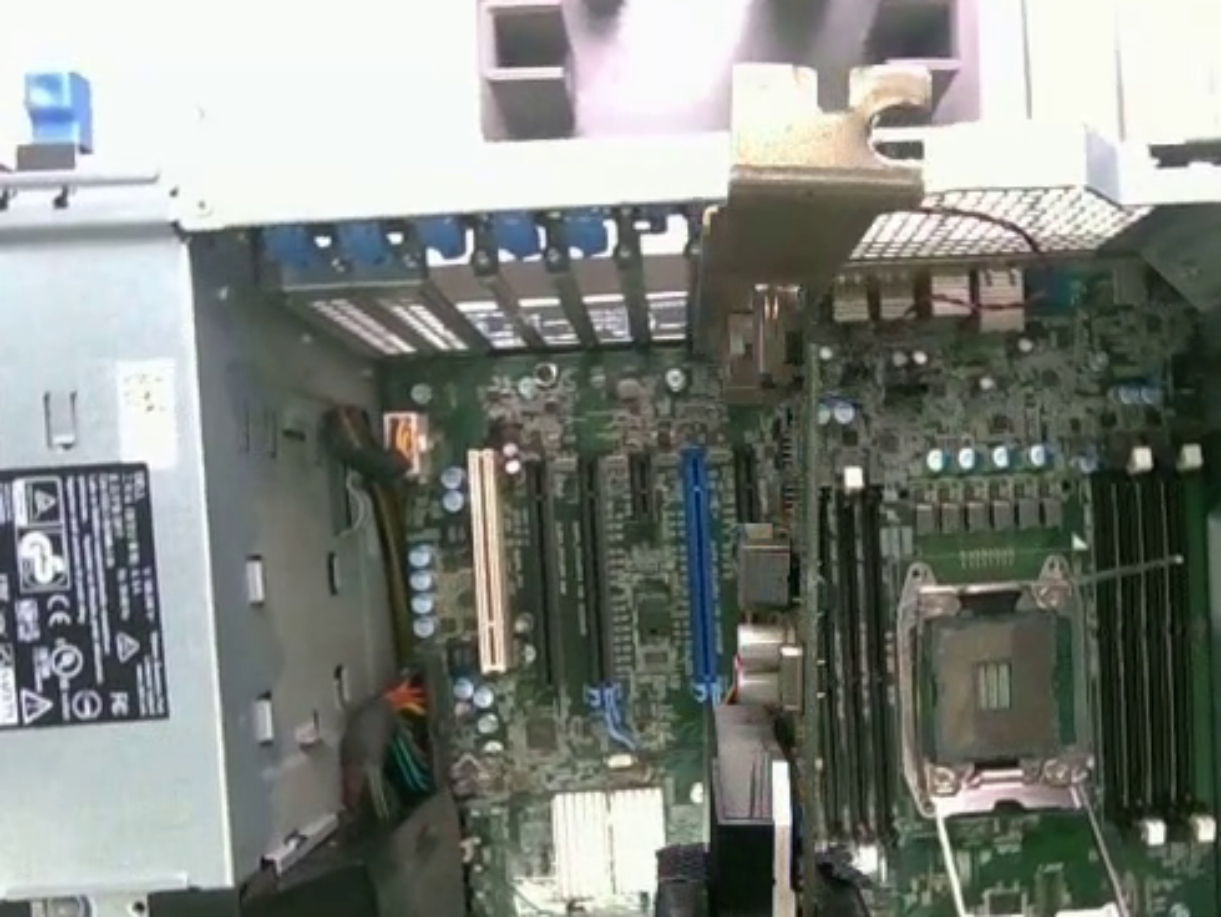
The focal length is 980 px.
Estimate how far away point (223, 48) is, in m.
0.40
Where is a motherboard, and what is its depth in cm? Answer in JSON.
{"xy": [970, 482], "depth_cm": 39.6}
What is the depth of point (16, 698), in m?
0.24
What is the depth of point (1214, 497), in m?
0.40
